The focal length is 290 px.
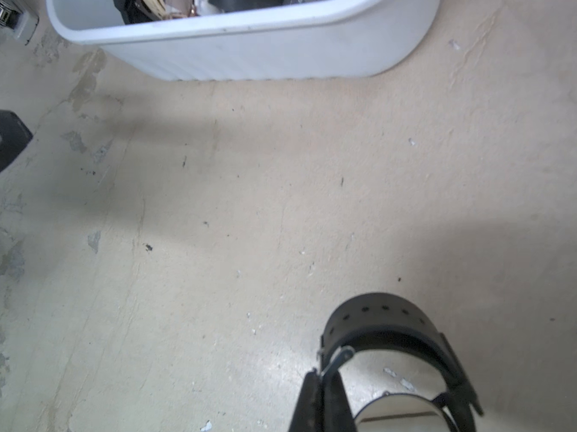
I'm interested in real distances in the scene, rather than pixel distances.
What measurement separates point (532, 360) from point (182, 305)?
20.7cm

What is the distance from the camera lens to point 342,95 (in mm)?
179

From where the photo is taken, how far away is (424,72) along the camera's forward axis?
15.8cm

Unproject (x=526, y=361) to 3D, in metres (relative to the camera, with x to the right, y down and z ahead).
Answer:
(0.109, 0.062, 0.118)

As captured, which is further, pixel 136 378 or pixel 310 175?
pixel 136 378

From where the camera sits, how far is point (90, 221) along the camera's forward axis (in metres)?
0.269

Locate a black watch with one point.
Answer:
(381, 316)

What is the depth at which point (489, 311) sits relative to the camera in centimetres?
12.7

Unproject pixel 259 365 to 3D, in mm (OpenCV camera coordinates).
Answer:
(-17, 86, 177)

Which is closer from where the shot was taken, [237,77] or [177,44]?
[177,44]

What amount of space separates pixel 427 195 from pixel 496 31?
0.088 metres

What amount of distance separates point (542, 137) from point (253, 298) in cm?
17.8

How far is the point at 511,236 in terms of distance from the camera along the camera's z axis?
0.128 metres

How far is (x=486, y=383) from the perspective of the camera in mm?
124

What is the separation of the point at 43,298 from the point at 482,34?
0.385 meters

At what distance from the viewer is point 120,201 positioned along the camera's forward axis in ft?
0.838

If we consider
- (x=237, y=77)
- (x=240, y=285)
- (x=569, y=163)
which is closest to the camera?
(x=569, y=163)

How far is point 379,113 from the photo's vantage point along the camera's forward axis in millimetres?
167
